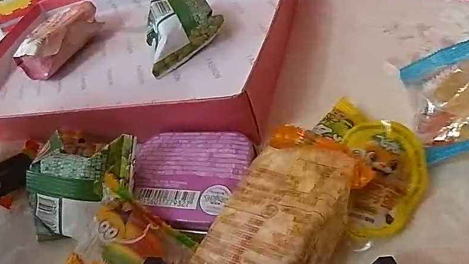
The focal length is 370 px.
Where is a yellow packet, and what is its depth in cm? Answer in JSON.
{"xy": [389, 147], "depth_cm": 13.2}
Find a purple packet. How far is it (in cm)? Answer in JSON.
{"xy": [186, 174], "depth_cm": 14.7}
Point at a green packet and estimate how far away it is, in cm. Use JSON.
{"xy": [183, 26], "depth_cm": 20.6}
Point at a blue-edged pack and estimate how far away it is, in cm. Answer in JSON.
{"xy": [458, 118], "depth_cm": 14.4}
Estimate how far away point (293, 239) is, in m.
0.113
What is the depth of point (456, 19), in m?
0.208
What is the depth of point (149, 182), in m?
0.148
